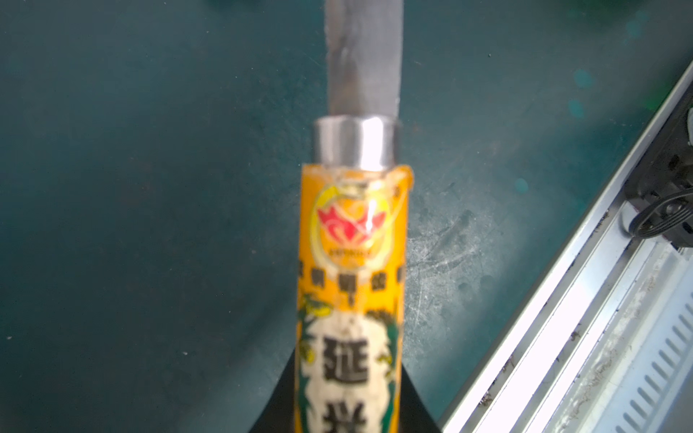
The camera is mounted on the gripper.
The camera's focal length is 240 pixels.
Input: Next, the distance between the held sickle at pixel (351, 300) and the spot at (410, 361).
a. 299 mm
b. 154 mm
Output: b
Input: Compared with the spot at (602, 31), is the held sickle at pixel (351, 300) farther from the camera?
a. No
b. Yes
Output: a
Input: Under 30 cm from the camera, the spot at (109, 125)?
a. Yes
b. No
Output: a
